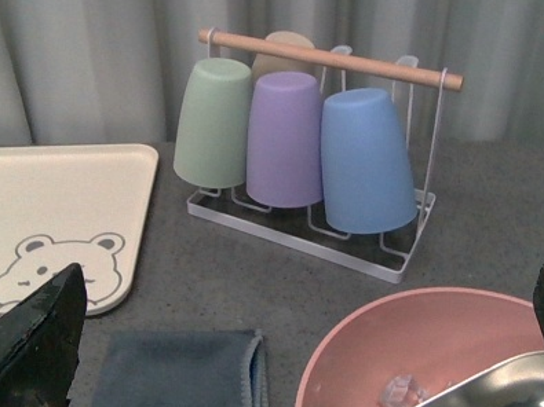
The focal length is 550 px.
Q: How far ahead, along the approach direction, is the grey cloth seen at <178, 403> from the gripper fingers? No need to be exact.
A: 16 cm ahead.
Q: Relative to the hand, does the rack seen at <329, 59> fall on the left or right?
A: Right, no doubt.
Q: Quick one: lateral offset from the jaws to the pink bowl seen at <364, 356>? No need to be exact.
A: About 6 cm right, I think.
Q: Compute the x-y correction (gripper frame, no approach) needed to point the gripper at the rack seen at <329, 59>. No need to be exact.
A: It's 6 cm right and 10 cm down.
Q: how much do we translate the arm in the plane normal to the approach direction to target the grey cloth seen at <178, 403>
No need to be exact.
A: Roughly 6 cm left and 27 cm down.
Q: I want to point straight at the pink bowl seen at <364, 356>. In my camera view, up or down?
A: Camera frame says down.
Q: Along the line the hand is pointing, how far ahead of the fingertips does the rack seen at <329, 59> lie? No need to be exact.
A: Around 38 cm forward.
